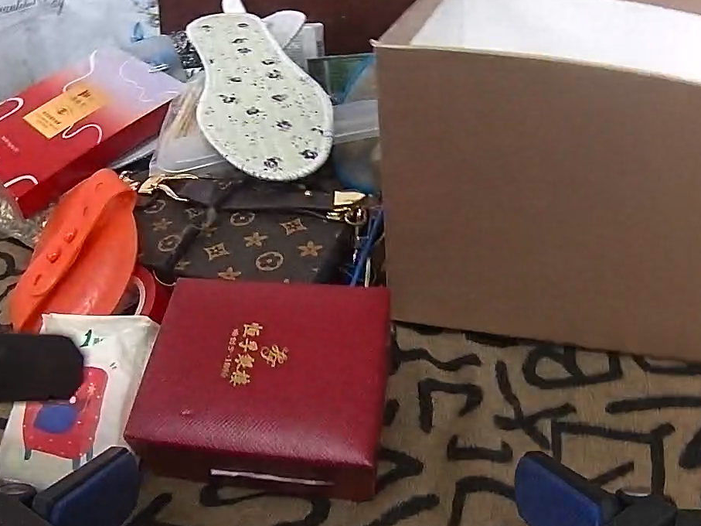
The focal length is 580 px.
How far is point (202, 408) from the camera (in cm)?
17.7
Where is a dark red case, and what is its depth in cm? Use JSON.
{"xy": [263, 374], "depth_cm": 18.0}
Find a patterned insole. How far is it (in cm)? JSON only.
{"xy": [263, 107], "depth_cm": 30.6}
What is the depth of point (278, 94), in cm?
31.6
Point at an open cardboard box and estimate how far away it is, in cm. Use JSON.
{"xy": [661, 184], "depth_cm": 16.3}
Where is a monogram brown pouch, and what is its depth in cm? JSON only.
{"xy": [251, 246], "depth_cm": 25.1}
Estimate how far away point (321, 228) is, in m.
0.253
